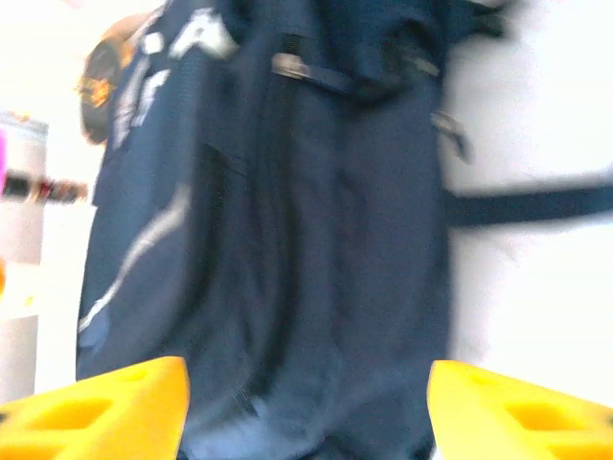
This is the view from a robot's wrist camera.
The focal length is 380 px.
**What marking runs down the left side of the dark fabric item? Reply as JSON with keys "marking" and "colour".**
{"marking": "thin stripe", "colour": "light grey"}

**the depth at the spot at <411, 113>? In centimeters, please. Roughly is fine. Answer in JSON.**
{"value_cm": 19}

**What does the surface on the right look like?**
plain, bright white

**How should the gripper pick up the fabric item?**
Pinch a fold or strap firmly

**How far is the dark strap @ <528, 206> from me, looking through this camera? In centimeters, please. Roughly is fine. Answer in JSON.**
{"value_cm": 22}

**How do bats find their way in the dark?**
Many bats use echolocation, listening for echoes of their own calls.

